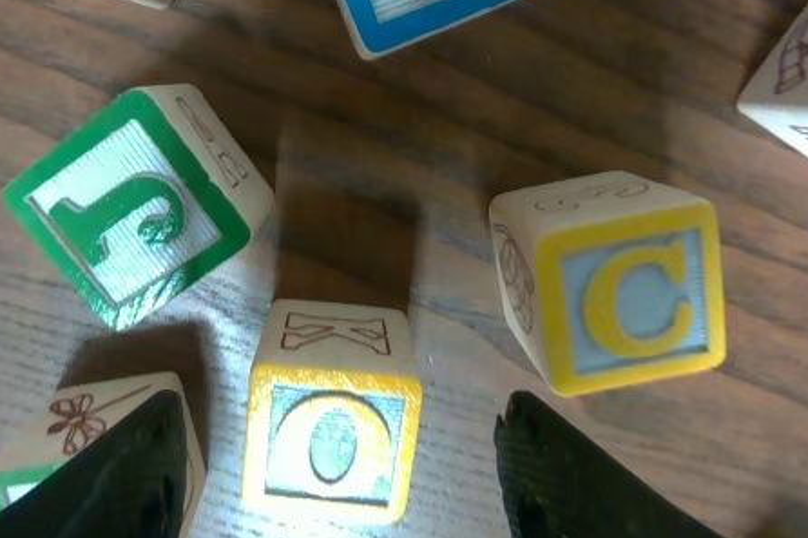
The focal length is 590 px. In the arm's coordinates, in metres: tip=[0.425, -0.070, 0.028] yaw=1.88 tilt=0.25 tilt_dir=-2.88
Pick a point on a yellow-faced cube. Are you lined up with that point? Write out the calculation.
Yellow-faced cube: at (336, 386)
Spot straight below the gripper: (331, 415)
Error right in the image: about 0.001 m
Error up in the image: about 0.006 m
Image right, in the arm's axes = (cos(yaw), sin(yaw)) = (cos(1.88), sin(1.88)) = (-0.304, 0.953)
Image up, in the arm's axes = (-sin(yaw), cos(yaw)) = (-0.953, -0.304)
Move = error right * image right + error up * image up = 0.001 * (-0.304, 0.953) + 0.006 * (-0.953, -0.304) = (-0.006, -0.001) m
Target = tip + move = (0.425, -0.070) + (-0.006, -0.001) = (0.419, -0.071) m
Distance to move = sqrt((-0.006)^2 + (-0.001)^2) = 0.006 m
Lined up (within 0.02 m)? 0.006 < 0.02, so yes
